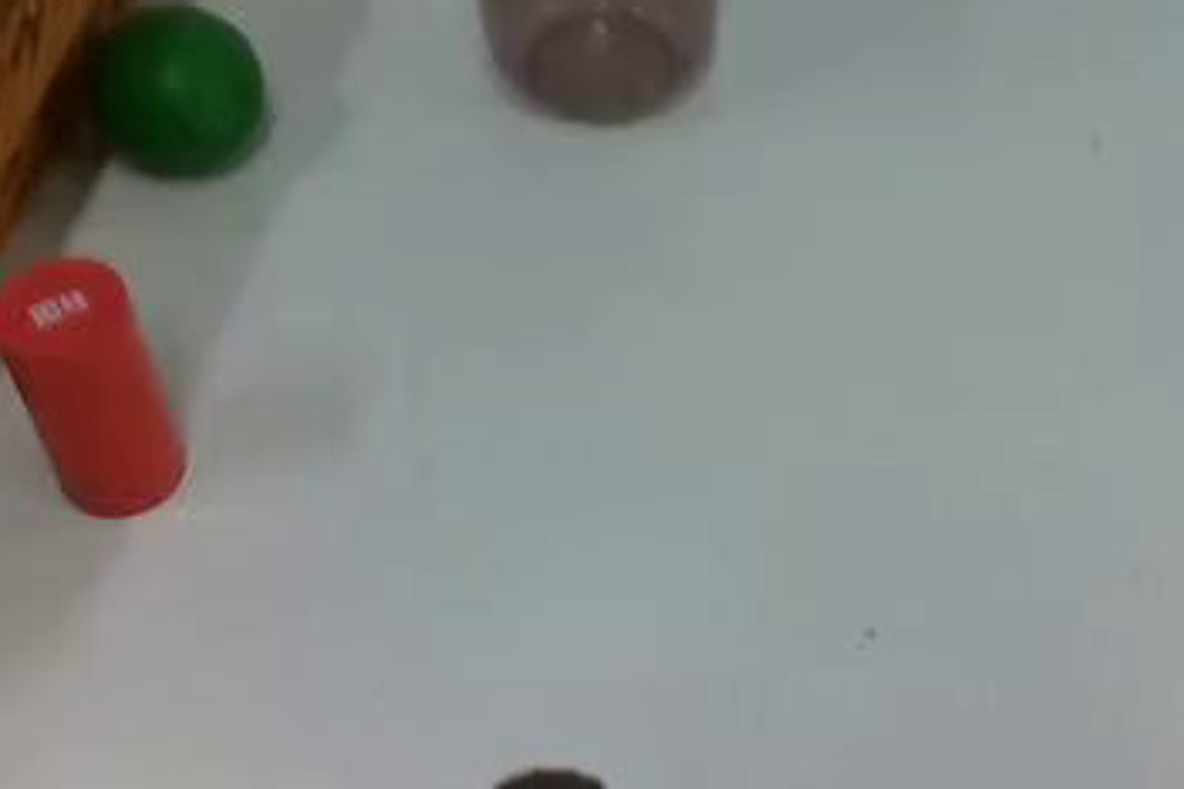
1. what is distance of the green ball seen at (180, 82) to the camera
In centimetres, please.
51.9 centimetres
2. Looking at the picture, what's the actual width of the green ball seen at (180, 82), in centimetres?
4.2 centimetres
